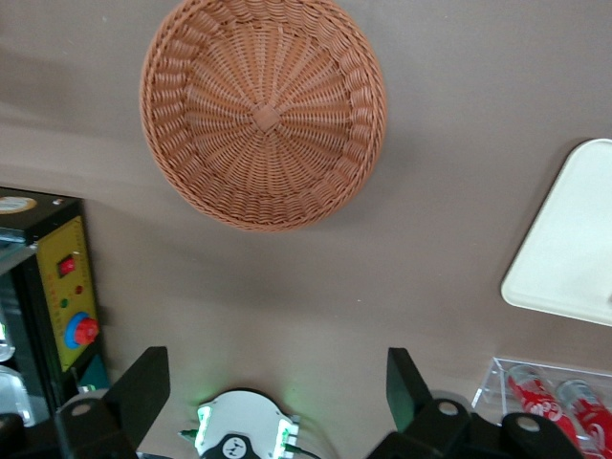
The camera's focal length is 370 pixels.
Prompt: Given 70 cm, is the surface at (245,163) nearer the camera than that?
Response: yes

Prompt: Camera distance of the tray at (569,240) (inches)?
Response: Roughly 21.0 in from the viewpoint.

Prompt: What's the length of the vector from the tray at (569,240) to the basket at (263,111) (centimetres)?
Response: They're about 47.0 cm apart.

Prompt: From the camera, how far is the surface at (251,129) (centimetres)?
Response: About 48.3 cm from the camera.

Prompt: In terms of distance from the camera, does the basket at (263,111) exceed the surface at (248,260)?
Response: no

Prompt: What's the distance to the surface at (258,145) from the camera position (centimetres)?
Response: 49.0 cm from the camera.

